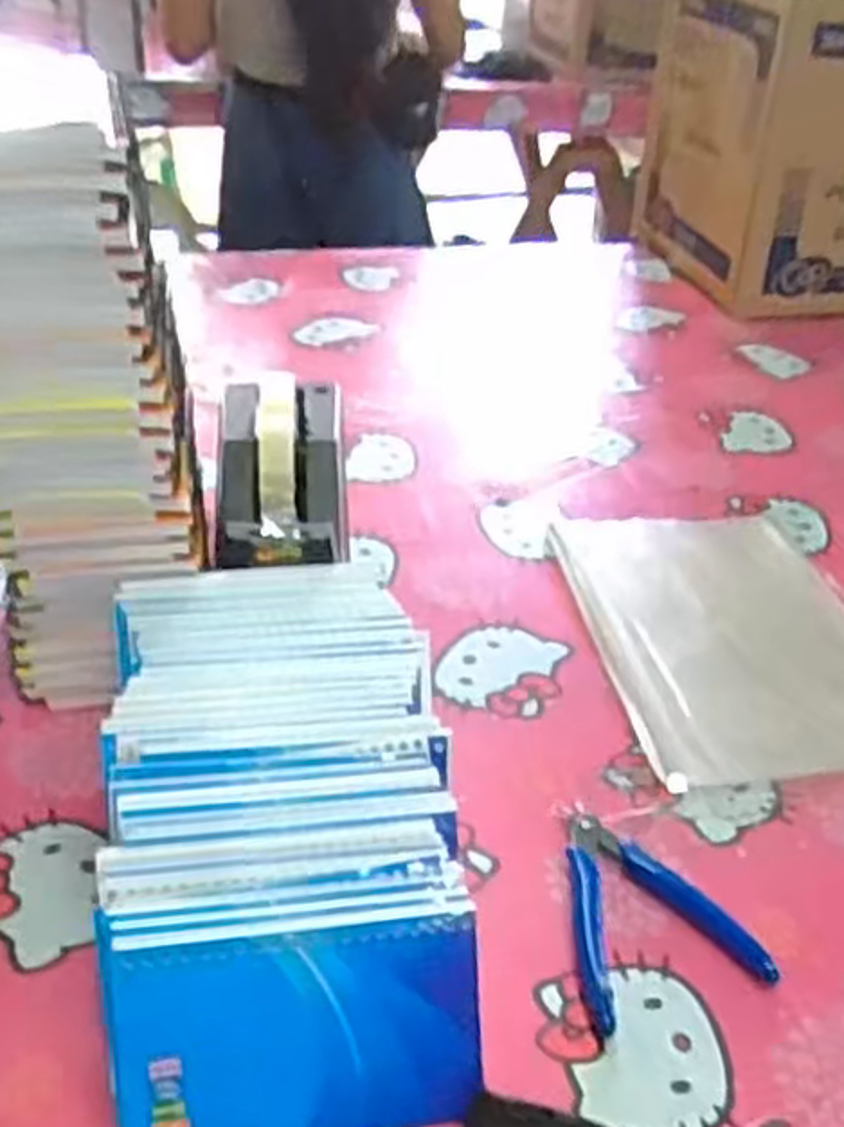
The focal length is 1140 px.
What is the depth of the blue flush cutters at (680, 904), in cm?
51.8
